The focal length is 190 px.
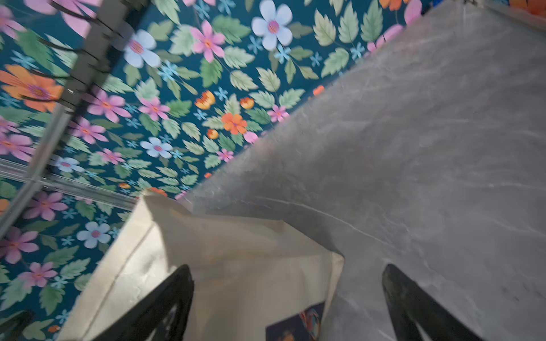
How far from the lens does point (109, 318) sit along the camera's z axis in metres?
0.248

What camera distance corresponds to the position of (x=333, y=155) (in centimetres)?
40.0

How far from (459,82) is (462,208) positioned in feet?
0.640

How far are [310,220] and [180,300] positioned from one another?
0.305 m

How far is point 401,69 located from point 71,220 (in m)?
1.063

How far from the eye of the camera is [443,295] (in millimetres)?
220

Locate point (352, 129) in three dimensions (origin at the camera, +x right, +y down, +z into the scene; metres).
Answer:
(0.149, -0.072, 0.397)

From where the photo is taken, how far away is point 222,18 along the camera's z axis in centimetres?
37.9

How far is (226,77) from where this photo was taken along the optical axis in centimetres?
46.8

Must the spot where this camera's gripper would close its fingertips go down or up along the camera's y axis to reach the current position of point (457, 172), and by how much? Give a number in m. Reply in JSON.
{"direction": "up", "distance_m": 0.043}

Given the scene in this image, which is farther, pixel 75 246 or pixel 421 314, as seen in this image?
pixel 75 246

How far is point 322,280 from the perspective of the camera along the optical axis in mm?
274

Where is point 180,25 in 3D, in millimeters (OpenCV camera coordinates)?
(-199, -262, 379)

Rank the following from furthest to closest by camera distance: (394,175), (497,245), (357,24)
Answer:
(357,24)
(394,175)
(497,245)

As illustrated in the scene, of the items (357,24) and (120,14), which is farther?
(357,24)

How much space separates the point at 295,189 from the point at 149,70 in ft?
1.376

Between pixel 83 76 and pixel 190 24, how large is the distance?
0.250 metres

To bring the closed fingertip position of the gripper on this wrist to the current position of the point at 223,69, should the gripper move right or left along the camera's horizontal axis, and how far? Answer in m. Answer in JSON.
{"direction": "left", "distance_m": 0.136}

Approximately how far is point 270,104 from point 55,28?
1.431ft

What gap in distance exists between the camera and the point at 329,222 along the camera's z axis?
345mm

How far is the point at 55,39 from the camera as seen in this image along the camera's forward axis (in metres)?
0.364

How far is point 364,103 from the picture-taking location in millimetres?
404

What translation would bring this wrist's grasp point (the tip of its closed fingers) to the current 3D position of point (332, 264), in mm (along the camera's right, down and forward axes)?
(81, 93, 204)

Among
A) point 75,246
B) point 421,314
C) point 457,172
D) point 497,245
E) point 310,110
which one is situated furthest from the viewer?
point 75,246

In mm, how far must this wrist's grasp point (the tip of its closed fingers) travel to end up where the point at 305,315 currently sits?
191

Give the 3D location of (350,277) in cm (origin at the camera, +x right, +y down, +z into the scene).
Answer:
(10.5, 15.6, 28.8)

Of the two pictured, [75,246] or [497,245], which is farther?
[75,246]
